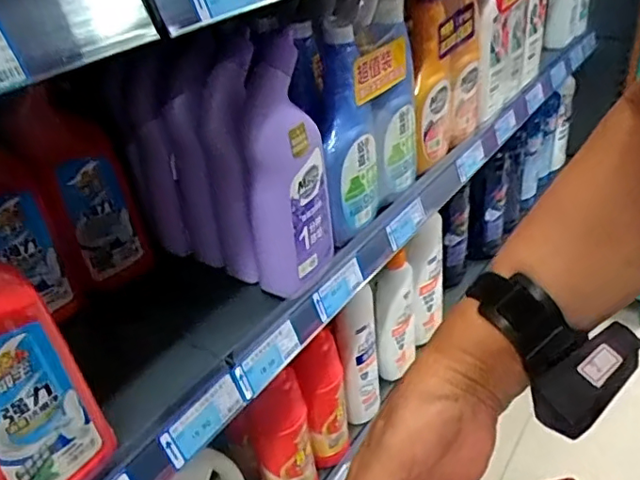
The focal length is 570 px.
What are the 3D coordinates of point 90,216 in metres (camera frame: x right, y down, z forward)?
(-0.234, -0.024, 0.577)

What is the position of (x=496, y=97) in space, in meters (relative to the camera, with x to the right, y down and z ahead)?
(0.296, -0.239, 0.948)

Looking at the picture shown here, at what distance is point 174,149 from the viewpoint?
0.576m

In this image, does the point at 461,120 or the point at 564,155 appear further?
the point at 564,155

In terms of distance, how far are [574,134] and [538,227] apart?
1385 mm

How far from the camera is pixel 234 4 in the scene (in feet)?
1.271

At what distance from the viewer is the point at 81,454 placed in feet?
1.339

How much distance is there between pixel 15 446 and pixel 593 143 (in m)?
0.422

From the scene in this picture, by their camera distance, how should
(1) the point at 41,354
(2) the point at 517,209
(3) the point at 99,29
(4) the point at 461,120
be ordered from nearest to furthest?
1. (3) the point at 99,29
2. (1) the point at 41,354
3. (4) the point at 461,120
4. (2) the point at 517,209

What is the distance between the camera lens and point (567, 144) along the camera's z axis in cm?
153.0

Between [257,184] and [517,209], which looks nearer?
[257,184]

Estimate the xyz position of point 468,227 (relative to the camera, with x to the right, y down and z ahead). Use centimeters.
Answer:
(28.3, -2.4, 108.0)

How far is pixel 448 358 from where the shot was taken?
1.118 feet

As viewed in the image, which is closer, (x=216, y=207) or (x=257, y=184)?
(x=257, y=184)

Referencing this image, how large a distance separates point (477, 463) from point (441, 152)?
55.4 centimetres

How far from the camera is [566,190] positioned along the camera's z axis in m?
0.355

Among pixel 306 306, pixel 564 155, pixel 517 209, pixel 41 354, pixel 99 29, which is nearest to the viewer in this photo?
pixel 99 29

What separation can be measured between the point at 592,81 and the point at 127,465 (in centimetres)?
152.6

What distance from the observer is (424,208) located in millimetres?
776

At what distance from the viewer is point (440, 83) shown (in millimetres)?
766

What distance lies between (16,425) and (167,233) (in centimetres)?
30.8

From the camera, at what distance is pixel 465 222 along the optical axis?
1.066m

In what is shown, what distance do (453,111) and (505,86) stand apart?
21.7 centimetres
